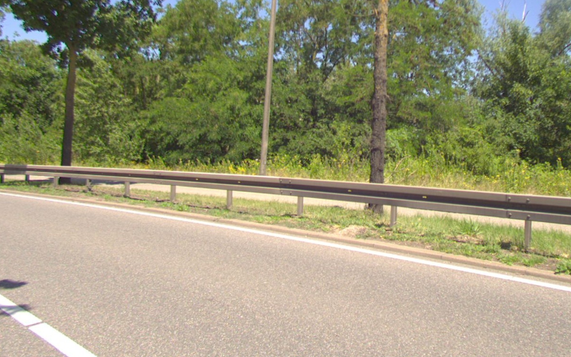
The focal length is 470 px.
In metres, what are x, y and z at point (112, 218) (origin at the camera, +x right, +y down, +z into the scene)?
(-3.29, 0.73, 9.64)

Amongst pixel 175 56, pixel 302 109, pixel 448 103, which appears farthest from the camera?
pixel 175 56

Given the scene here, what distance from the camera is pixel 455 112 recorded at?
22.5 meters

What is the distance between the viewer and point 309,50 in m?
26.7

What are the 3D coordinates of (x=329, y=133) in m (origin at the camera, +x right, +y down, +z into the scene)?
(2.20, -2.17, 23.53)

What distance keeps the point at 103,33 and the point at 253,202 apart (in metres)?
8.30

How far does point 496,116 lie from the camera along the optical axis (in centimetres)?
2229

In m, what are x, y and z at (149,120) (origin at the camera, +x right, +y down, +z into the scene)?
(-8.90, -3.80, 32.42)

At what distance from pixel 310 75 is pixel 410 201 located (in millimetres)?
22757

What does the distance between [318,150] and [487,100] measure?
1028 centimetres

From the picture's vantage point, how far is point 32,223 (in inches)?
367

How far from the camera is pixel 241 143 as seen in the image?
25.0 metres

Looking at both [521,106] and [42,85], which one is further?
[42,85]

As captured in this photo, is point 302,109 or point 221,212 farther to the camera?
point 302,109

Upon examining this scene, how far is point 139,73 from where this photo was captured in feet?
113

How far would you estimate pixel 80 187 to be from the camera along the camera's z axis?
16.5 meters

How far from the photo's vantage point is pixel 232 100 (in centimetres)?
2503

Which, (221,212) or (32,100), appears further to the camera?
(32,100)

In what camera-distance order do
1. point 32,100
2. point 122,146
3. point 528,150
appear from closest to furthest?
point 528,150, point 122,146, point 32,100

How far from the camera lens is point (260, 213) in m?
9.60

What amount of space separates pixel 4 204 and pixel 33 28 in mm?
6694

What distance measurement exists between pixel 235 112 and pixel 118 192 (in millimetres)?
11388

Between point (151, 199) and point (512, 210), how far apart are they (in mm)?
9089
